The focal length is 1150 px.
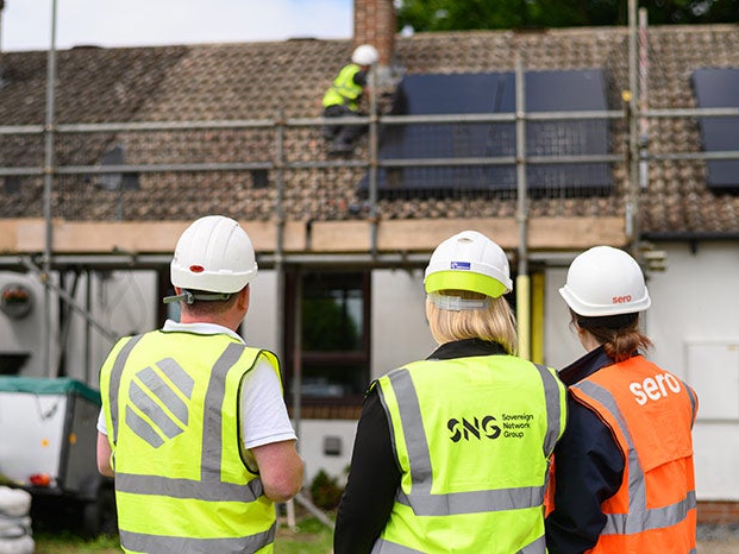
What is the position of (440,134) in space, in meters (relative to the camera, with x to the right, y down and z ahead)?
(0.72, -1.43, 11.62)

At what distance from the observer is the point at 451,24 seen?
24030 millimetres

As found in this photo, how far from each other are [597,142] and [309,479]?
505 centimetres

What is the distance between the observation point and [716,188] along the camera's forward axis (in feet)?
42.6

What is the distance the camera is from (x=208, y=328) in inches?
144

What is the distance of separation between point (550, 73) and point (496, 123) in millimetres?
2743

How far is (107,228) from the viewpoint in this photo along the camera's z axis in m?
11.0

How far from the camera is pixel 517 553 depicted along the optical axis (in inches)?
133

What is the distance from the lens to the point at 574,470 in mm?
3589

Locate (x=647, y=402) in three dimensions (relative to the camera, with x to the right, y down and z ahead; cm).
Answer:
(91, 41, 377)

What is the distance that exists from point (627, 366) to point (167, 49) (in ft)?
48.6

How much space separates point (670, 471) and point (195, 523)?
154 centimetres

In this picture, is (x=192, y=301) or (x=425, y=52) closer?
(x=192, y=301)

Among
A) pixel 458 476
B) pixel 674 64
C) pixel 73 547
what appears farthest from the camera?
pixel 674 64

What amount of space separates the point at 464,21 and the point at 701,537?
49.2ft

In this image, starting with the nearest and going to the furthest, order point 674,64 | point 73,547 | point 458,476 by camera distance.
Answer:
point 458,476, point 73,547, point 674,64

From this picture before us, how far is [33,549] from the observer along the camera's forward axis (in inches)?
397

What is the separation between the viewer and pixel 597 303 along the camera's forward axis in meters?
3.90

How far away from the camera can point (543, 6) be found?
78.7 feet

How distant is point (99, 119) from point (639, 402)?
1266 cm

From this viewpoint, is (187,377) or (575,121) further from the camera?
(575,121)

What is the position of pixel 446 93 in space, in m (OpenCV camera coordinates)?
(0.91, -2.17, 13.60)
